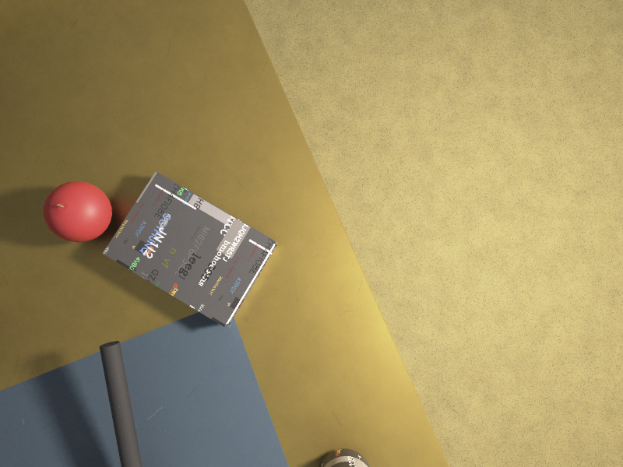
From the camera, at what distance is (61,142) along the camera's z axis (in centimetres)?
60.6

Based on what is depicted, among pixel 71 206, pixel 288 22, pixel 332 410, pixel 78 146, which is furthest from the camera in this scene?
pixel 288 22

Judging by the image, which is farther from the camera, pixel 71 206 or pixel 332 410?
pixel 332 410

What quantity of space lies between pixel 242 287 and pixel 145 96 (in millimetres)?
311

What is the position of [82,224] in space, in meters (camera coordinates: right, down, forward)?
(-0.280, -0.011, 0.529)

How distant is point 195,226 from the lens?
1.823 ft

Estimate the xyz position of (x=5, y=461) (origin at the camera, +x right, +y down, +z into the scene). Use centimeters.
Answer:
(-39.0, 29.0, 55.0)

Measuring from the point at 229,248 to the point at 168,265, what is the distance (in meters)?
0.080

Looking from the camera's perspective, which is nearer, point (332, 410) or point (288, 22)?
point (332, 410)

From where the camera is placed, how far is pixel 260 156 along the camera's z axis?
23.77 inches

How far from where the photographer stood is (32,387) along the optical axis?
562 mm

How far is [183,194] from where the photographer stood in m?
0.561

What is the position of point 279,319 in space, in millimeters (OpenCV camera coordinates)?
(-43, 114, 574)

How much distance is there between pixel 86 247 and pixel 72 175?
105mm

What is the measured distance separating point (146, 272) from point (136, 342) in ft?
0.325

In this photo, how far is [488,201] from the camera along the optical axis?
1.417 metres

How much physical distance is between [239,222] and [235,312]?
0.120 m

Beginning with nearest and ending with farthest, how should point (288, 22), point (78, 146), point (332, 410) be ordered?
point (332, 410) < point (78, 146) < point (288, 22)

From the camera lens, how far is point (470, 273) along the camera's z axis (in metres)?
1.386

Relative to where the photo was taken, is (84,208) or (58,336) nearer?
(84,208)

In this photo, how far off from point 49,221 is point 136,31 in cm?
30.5

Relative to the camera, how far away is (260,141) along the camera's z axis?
607 mm

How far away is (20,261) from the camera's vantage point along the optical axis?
0.584 meters
